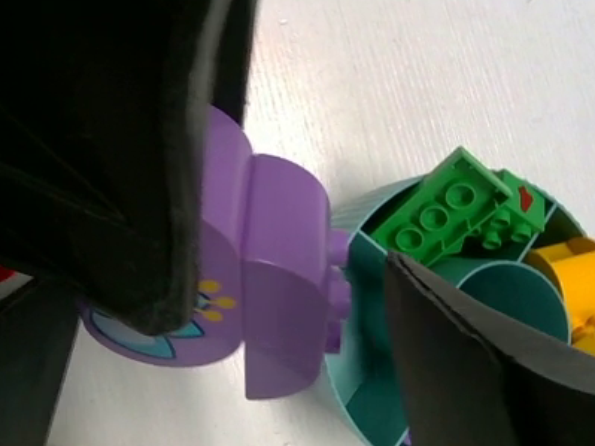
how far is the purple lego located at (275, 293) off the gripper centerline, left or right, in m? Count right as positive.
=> +0.010
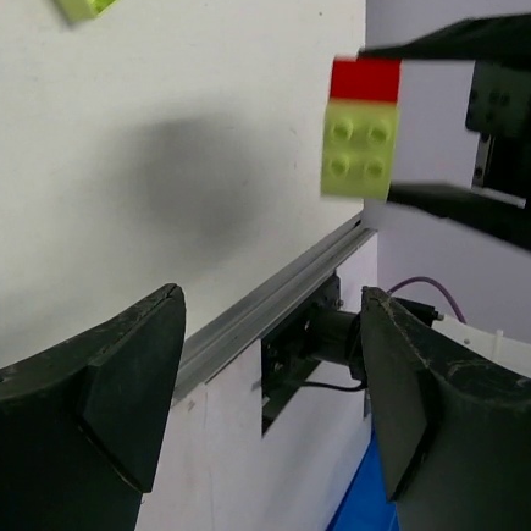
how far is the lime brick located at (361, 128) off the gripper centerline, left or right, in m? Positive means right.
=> +0.036
